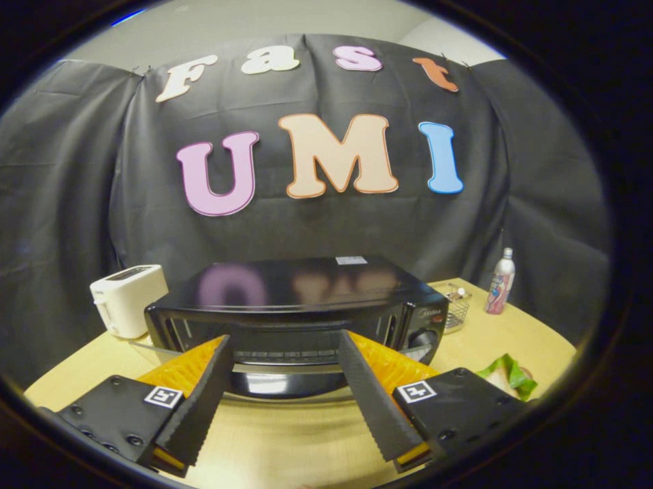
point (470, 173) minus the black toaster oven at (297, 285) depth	0.44m
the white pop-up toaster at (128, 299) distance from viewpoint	0.32m
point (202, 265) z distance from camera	0.67m
